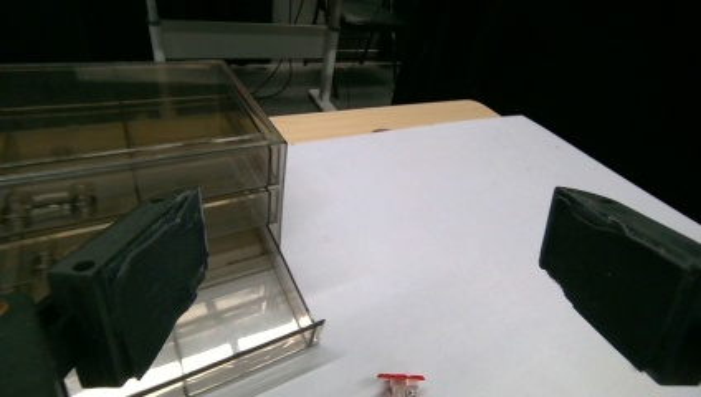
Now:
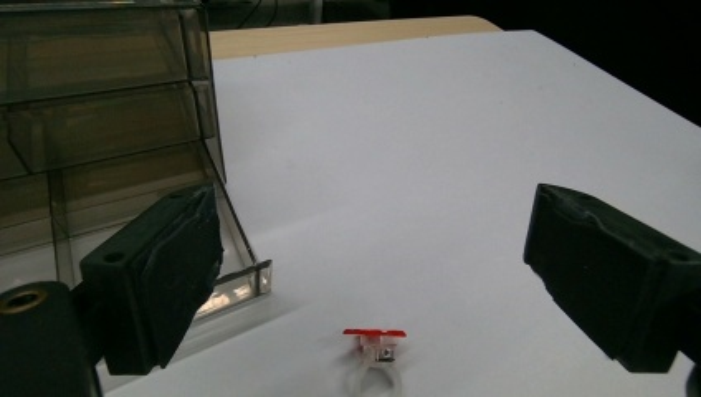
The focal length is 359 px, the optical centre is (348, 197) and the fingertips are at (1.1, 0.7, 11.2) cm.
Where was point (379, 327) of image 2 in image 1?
[404, 372]
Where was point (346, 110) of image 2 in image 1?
[369, 191]
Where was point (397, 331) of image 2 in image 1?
[418, 376]
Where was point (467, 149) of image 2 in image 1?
[471, 225]
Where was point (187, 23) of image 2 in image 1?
[273, 151]
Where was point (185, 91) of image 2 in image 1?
[263, 193]
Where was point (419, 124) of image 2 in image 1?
[430, 203]
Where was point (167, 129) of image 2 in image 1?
[246, 219]
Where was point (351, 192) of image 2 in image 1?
[378, 262]
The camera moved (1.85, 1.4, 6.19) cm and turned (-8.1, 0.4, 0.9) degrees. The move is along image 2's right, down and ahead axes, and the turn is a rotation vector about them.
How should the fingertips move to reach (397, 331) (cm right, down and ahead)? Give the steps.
Same point in image 1: (418, 376)
Lens distortion: small
Corrected for the turn = (418, 376) rotated by (8.1, -0.4, -0.9) degrees = (414, 315)
Shift in x = 414 - 397 = 17 px
Pixels from centre = 414 - 348 = 66 px
Depth = (focal length · move right - pixels from centre · move ahead) / shift = (359 · 1.85 - 66 · 6.19) / 17 = (664.15 - 408.54) / 17 = 255.61 / 17 = 15.0 cm
Right of the camera = (x - centre x) · depth / focal length = (397 - 348) · 15.0 / 359 = 2.0 cm
Down from the camera = (y - centre y) · depth / focal length = (331 - 197) · 15.0 / 359 = 5.6 cm
Offset = (right, down, depth) - fingertips = (2.0, 5.6, 15.0) - (1.1, 0.7, 11.2) = (0.9, 4.9, 3.8) cm
Would closing now pinch that exact spot? no
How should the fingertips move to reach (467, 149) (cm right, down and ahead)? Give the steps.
Same point in image 1: (471, 225)
Lens distortion: small
Corrected for the turn = (471, 225) rotated by (8.1, -0.4, -0.9) degrees = (468, 172)
Shift in y = 172 - 149 = 23 px
Pixels from centre = 172 - 197 = -25 px
Depth = (focal length · move down - pixels from centre · move ahead) / shift = (359 · 1.4 - (-25) · 6.19) / 23 = (502.6 - (-154.75)) / 23 = 657.35 / 23 = 28.6 cm
Right of the camera = (x - centre x) · depth / focal length = (467 - 348) · 28.6 / 359 = 9.5 cm
Down from the camera = (y - centre y) · depth / focal length = (149 - 197) · 28.6 / 359 = -3.8 cm
Offset = (right, down, depth) - fingertips = (9.5, -3.8, 28.6) - (1.1, 0.7, 11.2) = (8.4, -4.5, 17.4) cm
Would closing now pinch that exact spot? no
